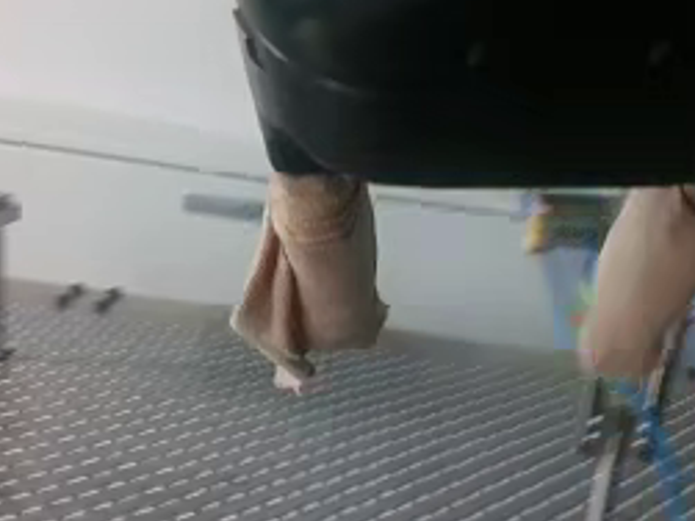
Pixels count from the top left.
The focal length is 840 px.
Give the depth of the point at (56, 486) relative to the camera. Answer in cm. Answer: Around 45.1 cm
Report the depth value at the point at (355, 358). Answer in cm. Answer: Around 66.2 cm
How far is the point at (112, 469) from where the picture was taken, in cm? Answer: Around 47.0 cm
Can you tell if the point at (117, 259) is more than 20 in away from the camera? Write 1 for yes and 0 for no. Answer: 1
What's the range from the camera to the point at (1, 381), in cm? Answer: Around 55.8 cm
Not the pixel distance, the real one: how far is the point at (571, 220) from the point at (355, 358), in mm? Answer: Around 231 mm
